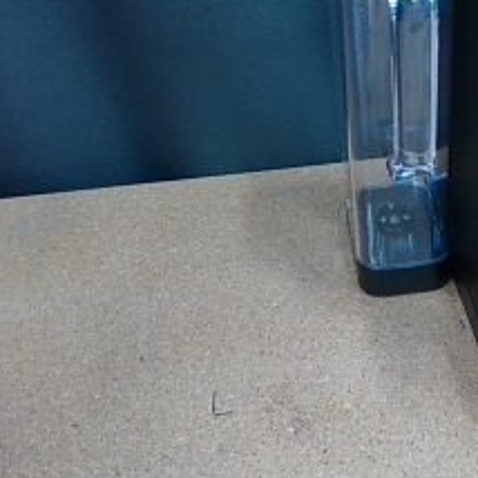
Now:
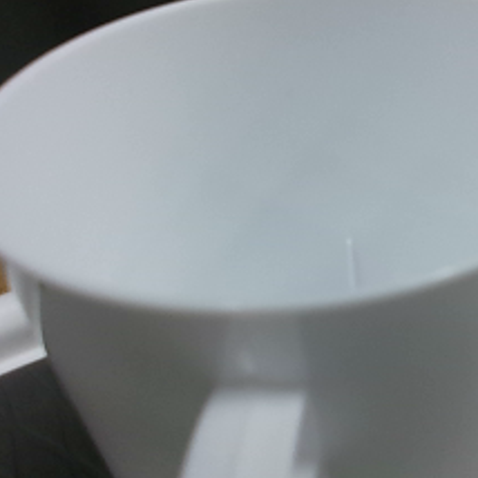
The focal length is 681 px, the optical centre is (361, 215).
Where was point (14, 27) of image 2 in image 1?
[73, 97]
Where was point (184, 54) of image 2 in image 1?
out of view
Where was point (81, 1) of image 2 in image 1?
[134, 77]
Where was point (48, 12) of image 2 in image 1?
[103, 85]
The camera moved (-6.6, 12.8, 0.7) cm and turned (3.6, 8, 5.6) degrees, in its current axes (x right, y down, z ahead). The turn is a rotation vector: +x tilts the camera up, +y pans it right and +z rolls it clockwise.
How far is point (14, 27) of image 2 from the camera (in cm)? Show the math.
Match in image 1: (73, 97)
Lens distortion: small
Corrected for the turn = (73, 97) rotated by (-3.6, -8, -5.6) degrees = (-53, 169)
Disparity in y = 169 − 27 = 142 px
Pixels from centre = 169 − 215 = -46 px
Depth = (focal length × move down − pixels from centre × move ahead) / disparity = (681 × 12.8 − (-46) × 0.7) / 142 = (8716.8 − (-32.2)) / 142 = 8749 / 142 = 61.6 cm
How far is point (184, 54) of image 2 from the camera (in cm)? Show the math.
Match in image 1: out of view, so can't triangulate
Estimated depth ≈ 10.7 cm
